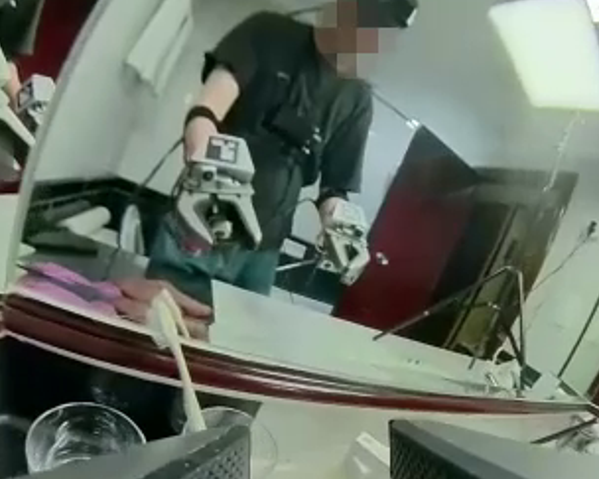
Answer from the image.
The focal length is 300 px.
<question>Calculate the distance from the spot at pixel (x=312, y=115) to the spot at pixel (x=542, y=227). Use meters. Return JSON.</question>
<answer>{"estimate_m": 1.497}</answer>
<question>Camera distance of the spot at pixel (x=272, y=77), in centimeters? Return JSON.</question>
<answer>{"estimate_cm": 76.1}</answer>
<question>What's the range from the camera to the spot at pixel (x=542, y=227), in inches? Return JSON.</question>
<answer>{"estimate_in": 55.2}</answer>
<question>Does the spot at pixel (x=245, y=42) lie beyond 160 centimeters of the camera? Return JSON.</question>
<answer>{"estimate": false}</answer>
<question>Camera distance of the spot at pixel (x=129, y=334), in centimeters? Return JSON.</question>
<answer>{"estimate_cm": 21.2}</answer>
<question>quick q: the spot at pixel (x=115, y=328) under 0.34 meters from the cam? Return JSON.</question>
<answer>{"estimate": true}</answer>
